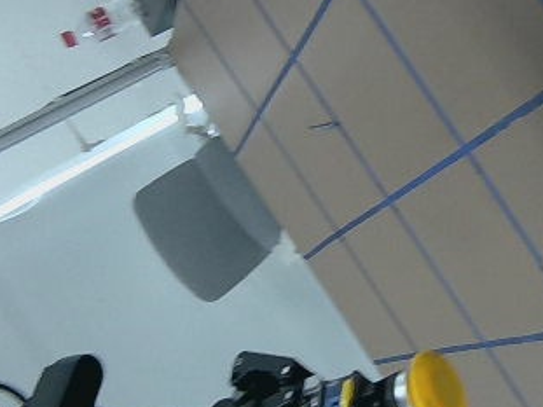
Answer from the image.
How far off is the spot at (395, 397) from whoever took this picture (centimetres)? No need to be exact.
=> 41
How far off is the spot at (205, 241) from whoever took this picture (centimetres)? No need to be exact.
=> 246
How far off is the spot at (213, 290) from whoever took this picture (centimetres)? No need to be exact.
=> 242
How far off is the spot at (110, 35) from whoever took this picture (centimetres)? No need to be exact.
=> 162
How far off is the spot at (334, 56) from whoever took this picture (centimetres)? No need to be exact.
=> 103
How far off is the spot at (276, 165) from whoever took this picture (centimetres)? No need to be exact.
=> 141
